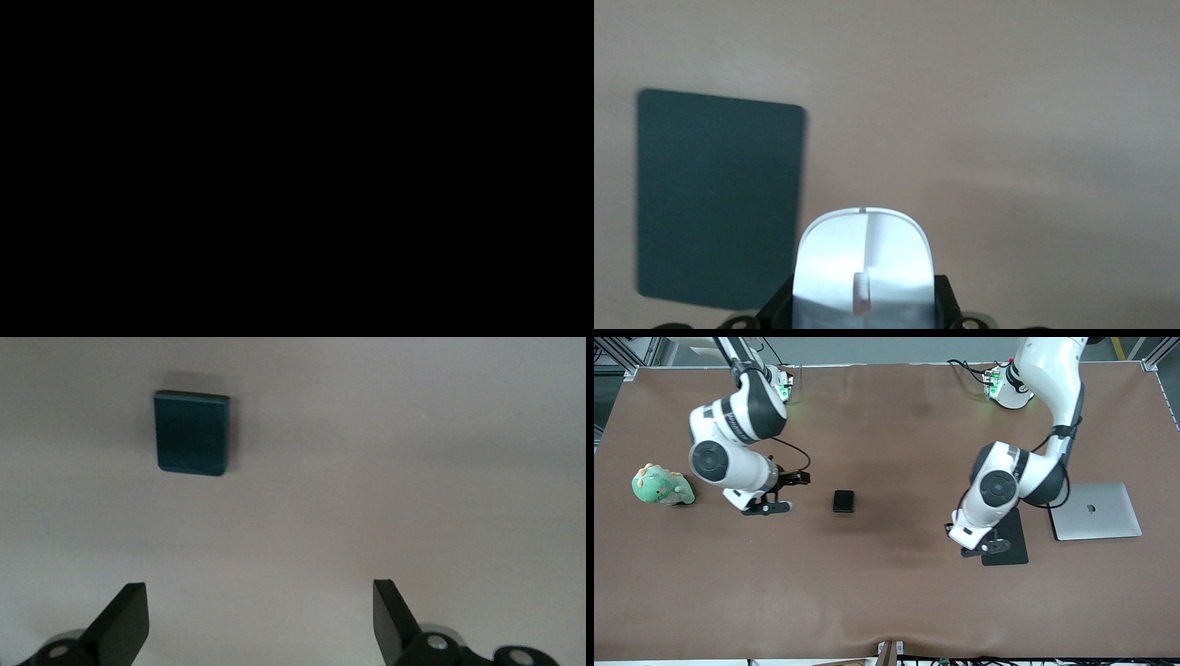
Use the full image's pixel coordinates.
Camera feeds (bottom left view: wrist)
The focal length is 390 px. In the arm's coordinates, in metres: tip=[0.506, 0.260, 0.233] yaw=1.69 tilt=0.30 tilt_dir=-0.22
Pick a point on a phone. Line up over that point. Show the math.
Phone: pixel (195, 432)
Spot straight below the gripper: (297, 417)
Offset right in the picture: about -0.096 m
Offset up in the picture: about -0.011 m
Picture right, in the arm's axes = (cos(yaw), sin(yaw)) = (cos(1.69), sin(1.69)) = (-0.119, 0.993)
Picture up, in the arm's axes = (-sin(yaw), cos(yaw)) = (-0.993, -0.119)
Move = offset right * picture right + offset up * picture up = -0.096 * (-0.119, 0.993) + (-0.011) * (-0.993, -0.119) = (0.022, -0.094) m
Goal = tip + move = (0.506, 0.260) + (0.022, -0.094) = (0.528, 0.166) m
Length of the move = sqrt(0.022^2 + (-0.094)^2) = 0.097 m
Lined up to begin with (within 0.02 m)? 0.097 >= 0.02, so no
